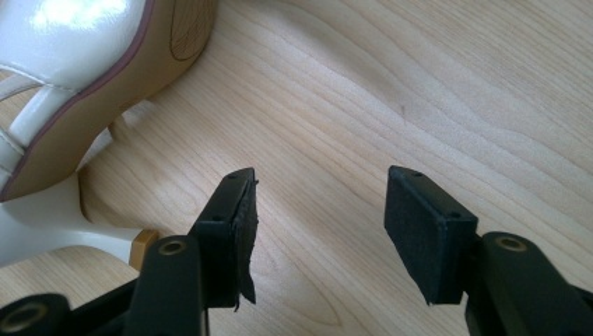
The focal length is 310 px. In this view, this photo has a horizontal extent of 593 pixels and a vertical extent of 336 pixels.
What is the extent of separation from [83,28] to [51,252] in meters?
0.127

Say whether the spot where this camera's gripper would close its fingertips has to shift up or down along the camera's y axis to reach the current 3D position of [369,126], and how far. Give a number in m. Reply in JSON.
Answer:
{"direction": "up", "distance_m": 0.027}

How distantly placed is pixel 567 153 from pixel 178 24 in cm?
18.0

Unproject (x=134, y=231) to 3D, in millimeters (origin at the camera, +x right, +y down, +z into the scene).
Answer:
(-77, 31, 145)

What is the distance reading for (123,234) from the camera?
0.464 feet

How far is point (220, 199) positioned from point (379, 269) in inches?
3.85

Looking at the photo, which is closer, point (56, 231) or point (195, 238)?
point (195, 238)

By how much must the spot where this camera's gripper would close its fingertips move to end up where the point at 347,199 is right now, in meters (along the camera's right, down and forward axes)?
(0.017, 0.009, 0.038)

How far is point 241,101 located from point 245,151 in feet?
0.087

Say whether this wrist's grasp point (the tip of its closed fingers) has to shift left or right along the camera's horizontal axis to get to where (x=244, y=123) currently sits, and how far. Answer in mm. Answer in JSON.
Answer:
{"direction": "left", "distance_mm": 36}

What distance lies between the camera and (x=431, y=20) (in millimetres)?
153

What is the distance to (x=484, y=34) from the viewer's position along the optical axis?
0.493ft

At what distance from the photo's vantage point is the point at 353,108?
153 mm

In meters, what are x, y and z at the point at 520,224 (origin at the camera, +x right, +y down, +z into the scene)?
(0.106, 0.027, 0.143)

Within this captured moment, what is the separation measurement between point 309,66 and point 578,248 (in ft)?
0.503

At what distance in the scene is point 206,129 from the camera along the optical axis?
6.24 inches

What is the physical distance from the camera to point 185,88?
0.529ft

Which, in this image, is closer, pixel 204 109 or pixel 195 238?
pixel 195 238

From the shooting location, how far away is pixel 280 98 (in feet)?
0.513

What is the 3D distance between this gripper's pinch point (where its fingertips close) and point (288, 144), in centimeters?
4.7

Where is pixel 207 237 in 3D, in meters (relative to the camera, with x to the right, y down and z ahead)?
(-0.020, 0.016, 0.070)

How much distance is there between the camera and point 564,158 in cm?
14.3

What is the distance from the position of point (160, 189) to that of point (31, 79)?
0.241 ft

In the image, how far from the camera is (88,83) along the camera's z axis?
0.339ft

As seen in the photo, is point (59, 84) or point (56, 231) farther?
point (56, 231)

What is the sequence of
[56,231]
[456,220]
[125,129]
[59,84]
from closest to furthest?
[456,220] < [59,84] < [56,231] < [125,129]

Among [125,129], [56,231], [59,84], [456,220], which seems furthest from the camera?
[125,129]
